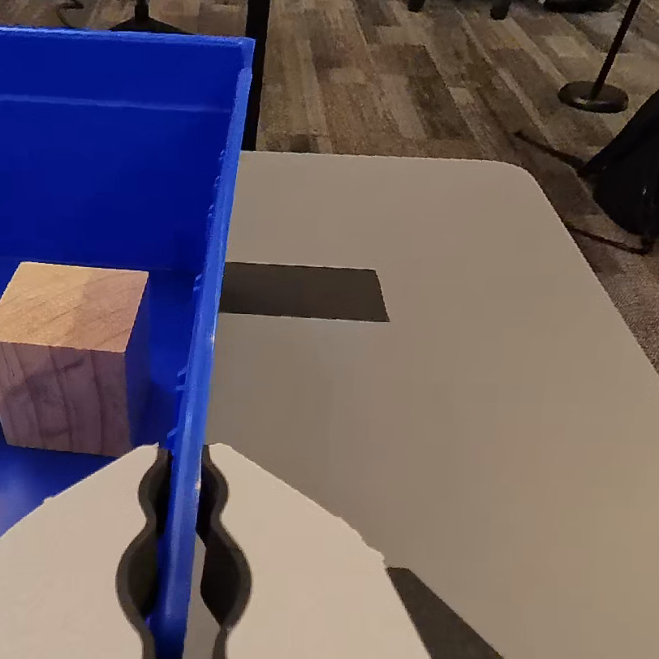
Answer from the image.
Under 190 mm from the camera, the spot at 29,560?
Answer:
Yes
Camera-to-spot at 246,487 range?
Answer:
The distance between the lens and the spot at 246,487 is 108 mm.
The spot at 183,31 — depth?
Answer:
The spot at 183,31 has a depth from the camera of 3326 mm.
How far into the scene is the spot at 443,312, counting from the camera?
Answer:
The spot at 443,312 is at a depth of 363 mm.
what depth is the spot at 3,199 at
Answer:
In camera coordinates, the spot at 3,199 has a depth of 322 mm.
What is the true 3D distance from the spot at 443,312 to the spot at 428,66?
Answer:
The spot at 443,312 and the spot at 428,66 sit about 3069 mm from each other.
